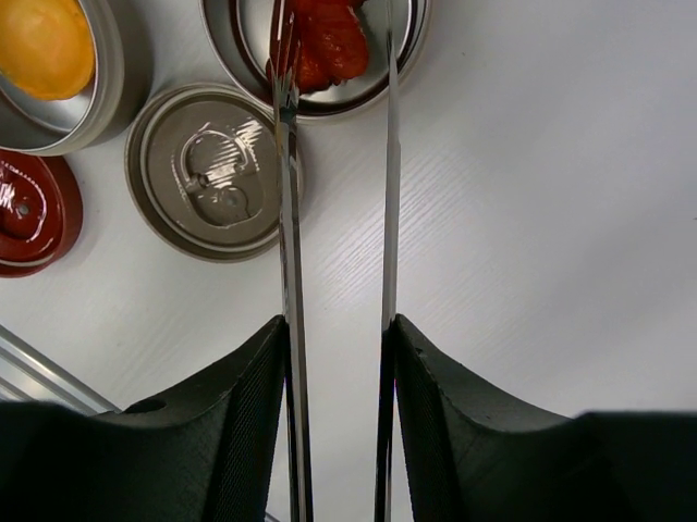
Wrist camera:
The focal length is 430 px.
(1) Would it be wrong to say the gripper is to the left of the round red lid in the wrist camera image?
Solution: yes
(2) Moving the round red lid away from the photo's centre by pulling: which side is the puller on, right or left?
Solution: left
